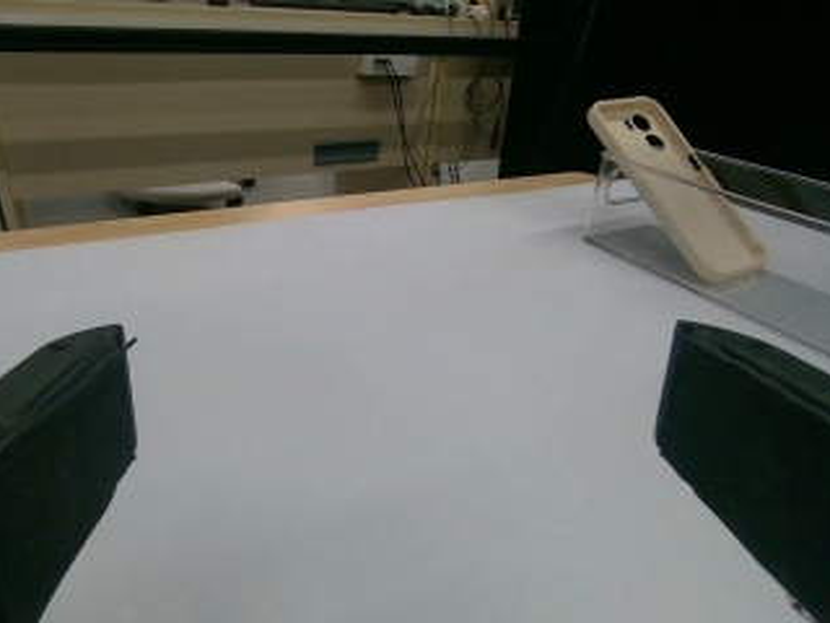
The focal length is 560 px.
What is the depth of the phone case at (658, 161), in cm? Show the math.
Real span: about 16.9 cm
Edges: (614, 100), (740, 274)
Span in pixels = sqrt((740 - 614)^2 + (274 - 100)^2) = 215 px
Distance from the camera = focal length * real span / span in pixels = 560 * 16.9 / 215 = 44.0 cm
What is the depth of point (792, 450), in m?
0.070
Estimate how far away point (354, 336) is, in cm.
31.8
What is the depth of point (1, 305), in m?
0.327
